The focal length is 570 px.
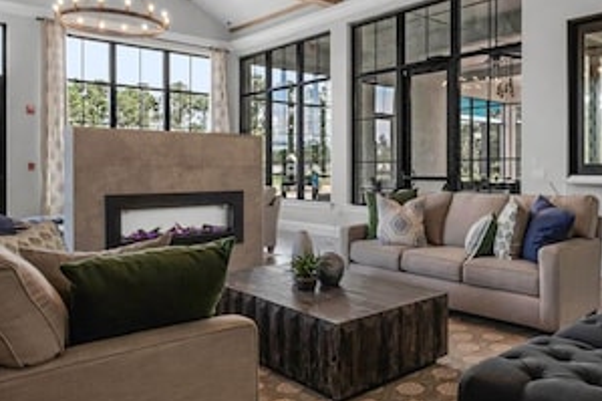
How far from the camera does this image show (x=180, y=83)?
1058 cm

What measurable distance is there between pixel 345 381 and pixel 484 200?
2354 millimetres

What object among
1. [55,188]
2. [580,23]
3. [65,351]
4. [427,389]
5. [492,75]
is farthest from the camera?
[55,188]

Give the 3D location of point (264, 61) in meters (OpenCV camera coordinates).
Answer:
(-0.63, -2.58, 10.47)

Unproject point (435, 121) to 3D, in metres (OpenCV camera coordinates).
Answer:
(1.80, -1.05, 7.36)

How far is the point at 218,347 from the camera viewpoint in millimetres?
1904

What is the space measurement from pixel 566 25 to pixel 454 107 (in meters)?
1.73

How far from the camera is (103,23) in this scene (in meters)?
9.24

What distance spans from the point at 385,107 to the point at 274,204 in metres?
2.32

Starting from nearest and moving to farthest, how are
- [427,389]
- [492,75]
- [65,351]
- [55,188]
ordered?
[65,351] < [427,389] < [492,75] < [55,188]

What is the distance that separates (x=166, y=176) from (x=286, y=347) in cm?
323

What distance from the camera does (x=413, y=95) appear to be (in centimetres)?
766

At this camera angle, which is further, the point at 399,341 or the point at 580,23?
the point at 580,23

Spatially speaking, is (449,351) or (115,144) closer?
(449,351)

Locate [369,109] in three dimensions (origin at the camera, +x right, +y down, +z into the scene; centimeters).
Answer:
(104, -136, 833)

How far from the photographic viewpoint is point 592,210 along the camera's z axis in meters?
3.93

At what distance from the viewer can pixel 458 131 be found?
22.8 ft

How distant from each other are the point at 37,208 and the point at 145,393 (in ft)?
26.3

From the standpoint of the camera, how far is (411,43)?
25.0 feet

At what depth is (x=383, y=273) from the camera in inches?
181

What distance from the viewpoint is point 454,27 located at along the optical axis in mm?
6955

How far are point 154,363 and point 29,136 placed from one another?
816cm

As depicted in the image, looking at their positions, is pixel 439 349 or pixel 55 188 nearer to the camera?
pixel 439 349
